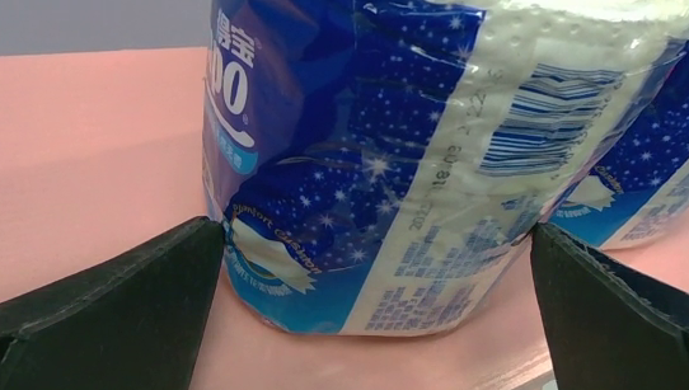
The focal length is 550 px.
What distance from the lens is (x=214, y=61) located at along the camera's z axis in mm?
116

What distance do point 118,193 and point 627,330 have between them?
0.498 ft

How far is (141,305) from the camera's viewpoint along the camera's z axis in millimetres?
109

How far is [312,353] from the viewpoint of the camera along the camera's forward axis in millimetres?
158

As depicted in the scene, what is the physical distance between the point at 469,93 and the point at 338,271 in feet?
0.183

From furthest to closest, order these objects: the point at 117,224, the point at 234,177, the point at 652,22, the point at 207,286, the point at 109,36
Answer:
1. the point at 109,36
2. the point at 117,224
3. the point at 207,286
4. the point at 234,177
5. the point at 652,22

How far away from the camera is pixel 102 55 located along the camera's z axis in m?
0.221

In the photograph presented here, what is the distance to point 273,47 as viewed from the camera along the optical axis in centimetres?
9.6

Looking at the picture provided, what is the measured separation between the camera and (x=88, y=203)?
0.175m

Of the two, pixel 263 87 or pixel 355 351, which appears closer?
pixel 263 87

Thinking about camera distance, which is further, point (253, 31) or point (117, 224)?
point (117, 224)

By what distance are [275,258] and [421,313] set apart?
0.043 metres

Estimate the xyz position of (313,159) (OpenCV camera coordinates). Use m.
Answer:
(-0.006, -0.007, 0.107)

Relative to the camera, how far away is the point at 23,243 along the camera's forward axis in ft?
0.530

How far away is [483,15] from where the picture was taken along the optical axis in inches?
3.22

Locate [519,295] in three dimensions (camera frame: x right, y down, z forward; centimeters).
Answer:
(6.1, 3.5, 18.8)

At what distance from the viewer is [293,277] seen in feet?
0.440

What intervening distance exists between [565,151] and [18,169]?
6.36 inches

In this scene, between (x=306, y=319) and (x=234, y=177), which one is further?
(x=306, y=319)

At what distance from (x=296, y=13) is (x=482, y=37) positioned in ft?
0.098

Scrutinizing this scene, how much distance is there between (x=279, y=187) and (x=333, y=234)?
0.051 feet

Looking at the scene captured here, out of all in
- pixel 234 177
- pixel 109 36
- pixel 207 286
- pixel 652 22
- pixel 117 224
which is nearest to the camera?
pixel 652 22

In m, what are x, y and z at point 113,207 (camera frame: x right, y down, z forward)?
(-0.071, 0.004, 0.176)
